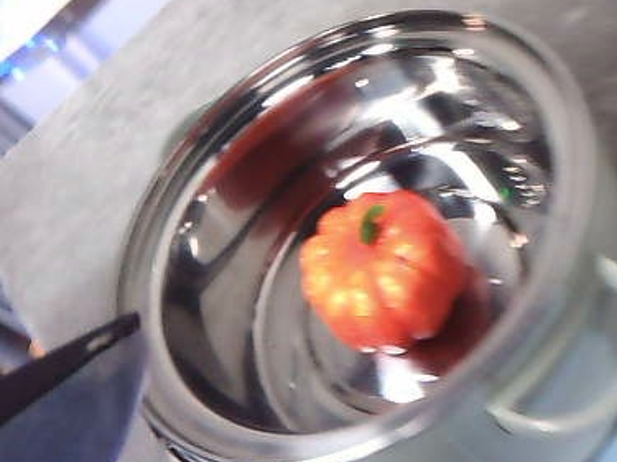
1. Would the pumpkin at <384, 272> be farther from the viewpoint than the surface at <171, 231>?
no
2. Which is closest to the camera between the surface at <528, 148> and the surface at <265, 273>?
the surface at <528, 148>
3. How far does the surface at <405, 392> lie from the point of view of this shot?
0.367 metres
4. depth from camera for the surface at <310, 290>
0.364 metres
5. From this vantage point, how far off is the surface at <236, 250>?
0.429 metres
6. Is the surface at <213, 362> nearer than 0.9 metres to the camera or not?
yes
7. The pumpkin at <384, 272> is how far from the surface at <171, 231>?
0.120 metres
